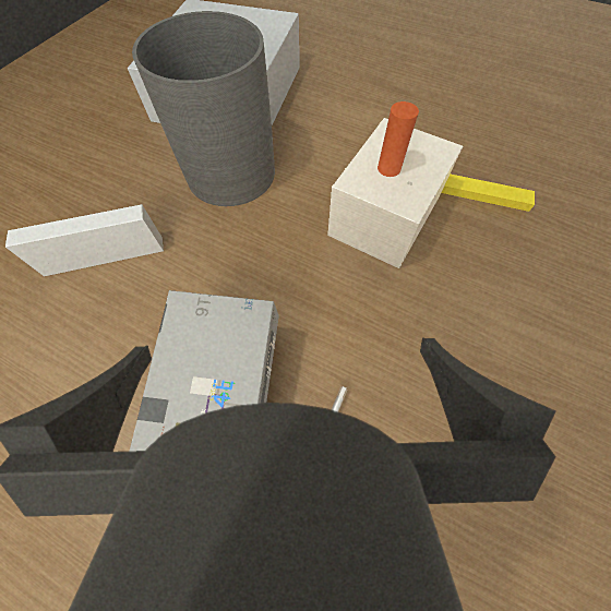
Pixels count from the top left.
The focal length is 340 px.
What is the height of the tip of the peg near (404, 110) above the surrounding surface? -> 6.0 cm
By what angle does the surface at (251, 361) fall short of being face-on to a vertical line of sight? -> 10 degrees
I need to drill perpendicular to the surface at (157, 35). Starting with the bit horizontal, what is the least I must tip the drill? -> 0 degrees
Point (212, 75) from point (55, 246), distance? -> 24.8 cm
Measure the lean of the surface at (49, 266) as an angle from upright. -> 0 degrees
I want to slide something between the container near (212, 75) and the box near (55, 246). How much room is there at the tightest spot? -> 6.6 cm
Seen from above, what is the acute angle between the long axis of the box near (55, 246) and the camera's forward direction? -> 76 degrees
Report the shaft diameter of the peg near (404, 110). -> 2.3 cm
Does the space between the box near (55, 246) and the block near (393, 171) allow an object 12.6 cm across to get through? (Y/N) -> Y
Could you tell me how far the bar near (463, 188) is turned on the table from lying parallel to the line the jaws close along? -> 18 degrees
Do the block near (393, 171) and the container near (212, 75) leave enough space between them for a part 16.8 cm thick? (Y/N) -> N
